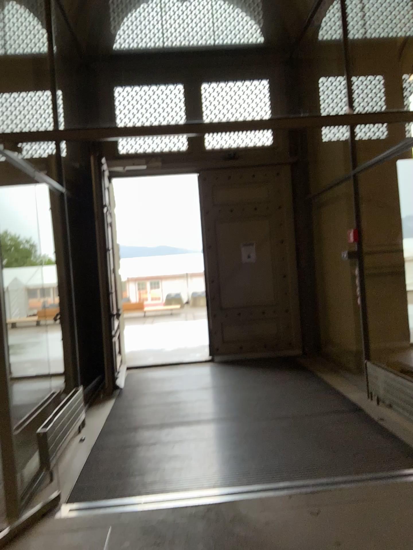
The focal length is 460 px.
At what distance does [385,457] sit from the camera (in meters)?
3.27

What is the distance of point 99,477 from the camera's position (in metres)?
3.31

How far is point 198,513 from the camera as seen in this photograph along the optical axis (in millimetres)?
2697

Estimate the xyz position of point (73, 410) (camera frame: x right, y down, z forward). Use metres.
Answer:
(-1.18, 1.21, 4.07)

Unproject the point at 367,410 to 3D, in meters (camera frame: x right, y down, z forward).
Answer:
(1.47, 1.26, 4.24)

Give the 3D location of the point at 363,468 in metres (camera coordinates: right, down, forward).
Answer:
(1.05, 1.32, 3.11)

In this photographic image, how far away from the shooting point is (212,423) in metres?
4.25

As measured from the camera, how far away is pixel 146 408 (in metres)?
4.85

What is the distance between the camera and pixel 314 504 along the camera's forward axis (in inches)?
106

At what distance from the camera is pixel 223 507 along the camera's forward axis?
9.00ft

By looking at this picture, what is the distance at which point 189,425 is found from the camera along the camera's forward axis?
4.23m

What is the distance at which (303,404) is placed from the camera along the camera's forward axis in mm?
4617

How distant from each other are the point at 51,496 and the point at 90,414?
1804mm

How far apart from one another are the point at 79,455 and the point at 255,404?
1.82 meters
